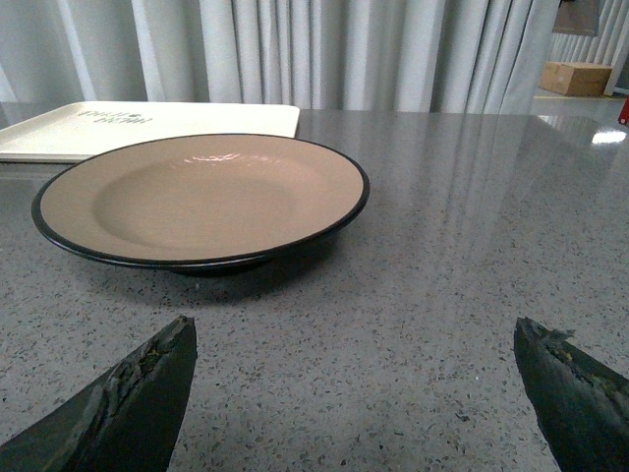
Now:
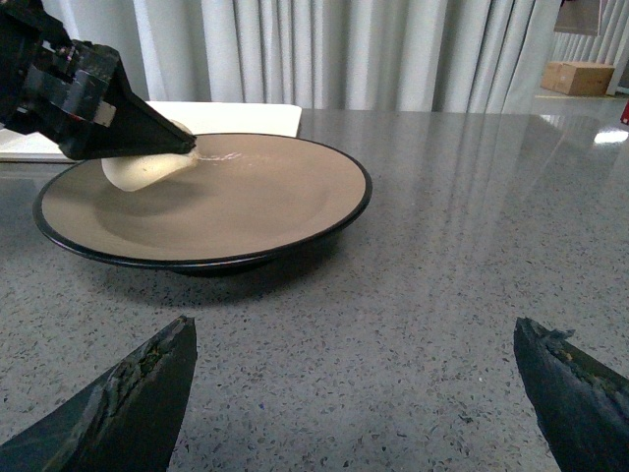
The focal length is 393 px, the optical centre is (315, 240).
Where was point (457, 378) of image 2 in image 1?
[454, 377]
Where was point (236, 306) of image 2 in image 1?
[234, 306]
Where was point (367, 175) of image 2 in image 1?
[364, 175]
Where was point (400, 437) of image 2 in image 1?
[397, 435]
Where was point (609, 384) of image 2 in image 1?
on the gripper
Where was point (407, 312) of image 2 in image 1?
[404, 311]
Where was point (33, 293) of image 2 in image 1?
[32, 293]
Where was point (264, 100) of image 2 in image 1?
[263, 101]
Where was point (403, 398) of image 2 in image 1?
[400, 397]
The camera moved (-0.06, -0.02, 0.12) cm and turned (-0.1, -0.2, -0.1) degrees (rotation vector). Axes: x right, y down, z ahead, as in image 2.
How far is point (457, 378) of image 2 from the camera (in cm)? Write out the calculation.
Same point in image 1: (454, 377)
Lens distortion: small
Without the rotation = (454, 377) rotated by (0.1, 0.2, 0.1) degrees = (455, 377)
Parallax in x = 455 - 457 = -2 px, too small to triangulate
Estimated depth ≈ 19.0 cm
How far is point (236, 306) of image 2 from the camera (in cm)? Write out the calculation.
Same point in image 1: (234, 306)
Lens distortion: small
Without the rotation = (234, 306) rotated by (0.1, 0.2, 0.1) degrees = (235, 305)
Parallax in x = 235 - 236 = -1 px, too small to triangulate
Estimated depth ≈ 23.4 cm
